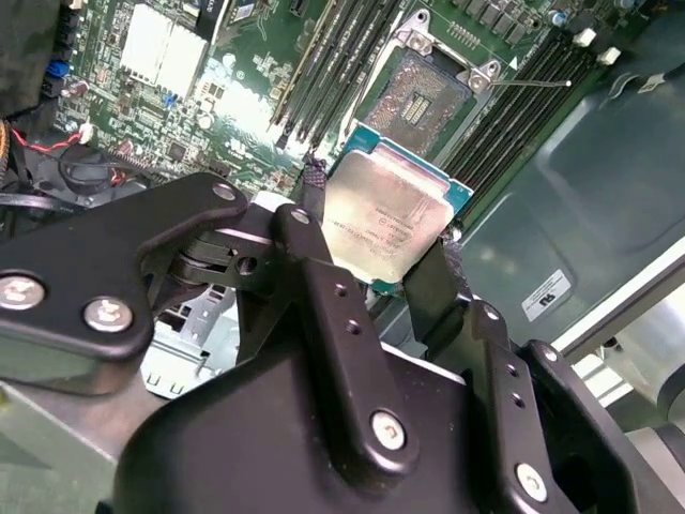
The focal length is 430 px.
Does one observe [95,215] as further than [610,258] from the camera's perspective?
No

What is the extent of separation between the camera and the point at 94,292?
0.06 meters

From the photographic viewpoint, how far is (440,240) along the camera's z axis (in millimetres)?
149

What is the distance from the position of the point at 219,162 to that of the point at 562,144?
240mm

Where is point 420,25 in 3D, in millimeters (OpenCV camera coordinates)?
(48, -140, 257)

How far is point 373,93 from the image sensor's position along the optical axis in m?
0.28

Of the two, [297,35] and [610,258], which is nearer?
[610,258]

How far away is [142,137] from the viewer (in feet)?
1.00

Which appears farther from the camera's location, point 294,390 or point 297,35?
point 297,35

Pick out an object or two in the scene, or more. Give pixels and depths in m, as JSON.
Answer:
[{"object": "cpu", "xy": [391, 220], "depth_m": 0.144}]

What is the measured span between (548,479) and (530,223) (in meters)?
0.23

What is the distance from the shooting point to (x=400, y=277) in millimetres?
157

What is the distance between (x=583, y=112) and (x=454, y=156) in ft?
0.28

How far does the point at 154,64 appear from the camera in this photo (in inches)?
10.58

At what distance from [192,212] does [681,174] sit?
0.21 meters

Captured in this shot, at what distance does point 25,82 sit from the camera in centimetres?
24.6

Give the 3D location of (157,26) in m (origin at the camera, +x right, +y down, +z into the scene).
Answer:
(-0.111, -0.139, 0.256)

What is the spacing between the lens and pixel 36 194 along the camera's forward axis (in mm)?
284
